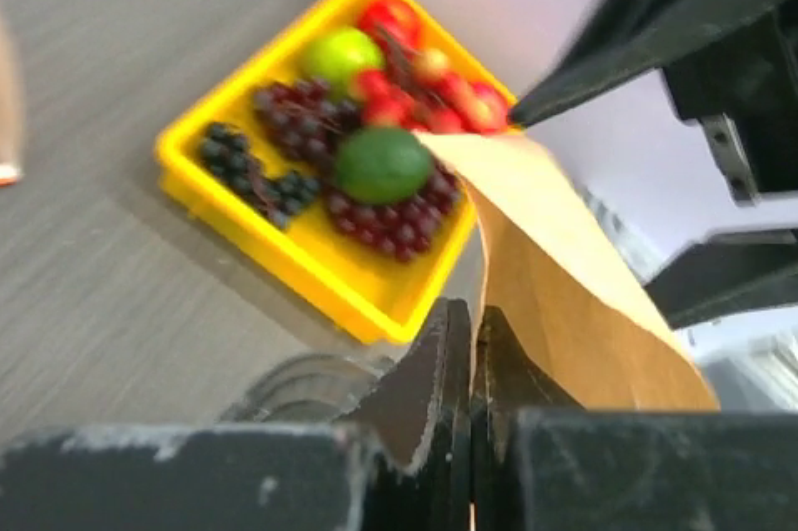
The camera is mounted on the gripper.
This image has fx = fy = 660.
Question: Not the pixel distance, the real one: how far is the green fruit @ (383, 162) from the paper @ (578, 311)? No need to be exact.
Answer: 43 cm

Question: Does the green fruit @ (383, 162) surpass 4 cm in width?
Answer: yep

